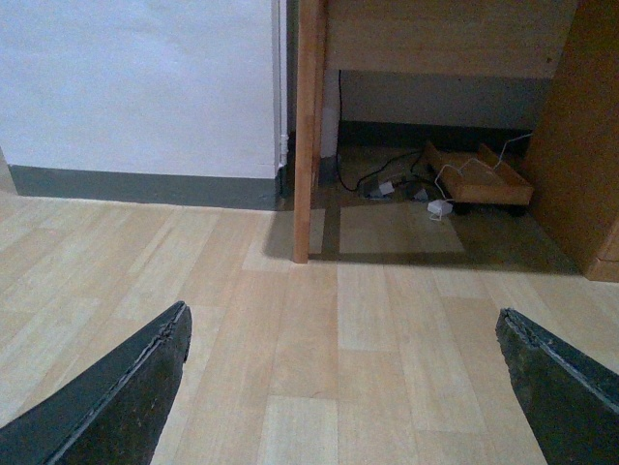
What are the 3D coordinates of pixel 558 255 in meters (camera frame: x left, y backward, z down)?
(-0.687, -1.054, 0.047)

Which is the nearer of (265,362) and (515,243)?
(265,362)

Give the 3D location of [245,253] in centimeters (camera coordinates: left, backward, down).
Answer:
(17.0, -103.1, 4.1)

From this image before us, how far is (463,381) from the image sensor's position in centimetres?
69.3

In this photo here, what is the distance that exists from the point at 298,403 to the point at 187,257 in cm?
51.8

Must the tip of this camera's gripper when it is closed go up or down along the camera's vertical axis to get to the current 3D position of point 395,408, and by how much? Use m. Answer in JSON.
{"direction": "down", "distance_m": 0.264}

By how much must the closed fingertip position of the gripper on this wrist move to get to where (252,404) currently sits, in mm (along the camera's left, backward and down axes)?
(103, -543, 257)

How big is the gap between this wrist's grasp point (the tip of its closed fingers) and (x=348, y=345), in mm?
694

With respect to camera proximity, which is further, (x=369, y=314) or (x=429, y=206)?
(x=429, y=206)

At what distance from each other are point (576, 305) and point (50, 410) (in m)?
1.054

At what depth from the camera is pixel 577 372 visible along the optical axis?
0.245ft

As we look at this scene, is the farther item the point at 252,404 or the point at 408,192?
the point at 408,192

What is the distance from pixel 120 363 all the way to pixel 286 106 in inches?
44.50

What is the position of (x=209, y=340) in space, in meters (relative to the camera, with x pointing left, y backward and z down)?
(0.198, -0.764, 0.203)

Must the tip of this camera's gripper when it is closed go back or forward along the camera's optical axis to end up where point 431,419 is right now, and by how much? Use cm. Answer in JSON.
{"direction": "forward", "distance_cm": 52.5}

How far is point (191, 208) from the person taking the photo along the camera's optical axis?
1242 millimetres

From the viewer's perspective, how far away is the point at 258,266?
0.980 meters

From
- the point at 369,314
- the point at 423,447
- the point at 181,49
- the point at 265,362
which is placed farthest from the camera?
the point at 181,49

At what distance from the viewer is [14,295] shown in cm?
86.1

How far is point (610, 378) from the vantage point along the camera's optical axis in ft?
0.240

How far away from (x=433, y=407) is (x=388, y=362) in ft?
0.372

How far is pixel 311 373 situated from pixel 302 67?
0.588 metres

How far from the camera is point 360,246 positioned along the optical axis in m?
1.068

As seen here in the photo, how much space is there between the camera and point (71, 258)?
3.247ft

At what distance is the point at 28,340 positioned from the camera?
74.8cm

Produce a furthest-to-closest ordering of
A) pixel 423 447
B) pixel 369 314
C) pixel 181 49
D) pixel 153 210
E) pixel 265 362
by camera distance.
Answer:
pixel 153 210, pixel 181 49, pixel 369 314, pixel 265 362, pixel 423 447

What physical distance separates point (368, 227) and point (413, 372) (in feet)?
1.735
